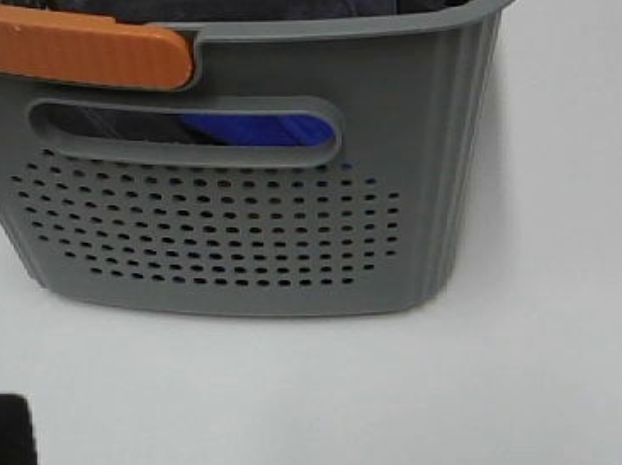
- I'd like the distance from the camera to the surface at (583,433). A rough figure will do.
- approximately 39 cm
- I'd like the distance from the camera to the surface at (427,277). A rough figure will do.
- approximately 42 cm
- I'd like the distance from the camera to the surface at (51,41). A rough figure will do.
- approximately 29 cm
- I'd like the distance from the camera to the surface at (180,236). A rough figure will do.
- approximately 38 cm
